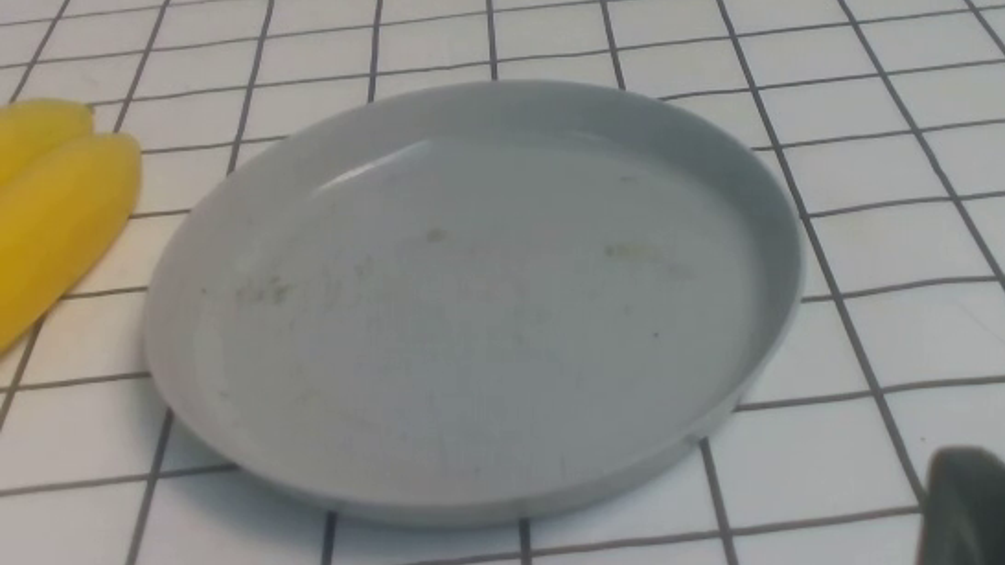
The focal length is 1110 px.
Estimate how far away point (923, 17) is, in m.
0.460
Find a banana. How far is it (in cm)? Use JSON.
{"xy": [67, 207], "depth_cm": 34.9}
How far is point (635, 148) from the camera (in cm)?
38.8
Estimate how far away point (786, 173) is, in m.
0.385
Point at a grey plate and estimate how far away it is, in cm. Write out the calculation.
Location: (472, 304)
Edge pixels: (148, 303), (796, 303)
Span in pixels = 796 - 148 = 648 px
Actual span ≈ 18.4 cm
Depth = focal length · actual span / span in pixels = 1110 · 18.4 / 648 = 31.5 cm
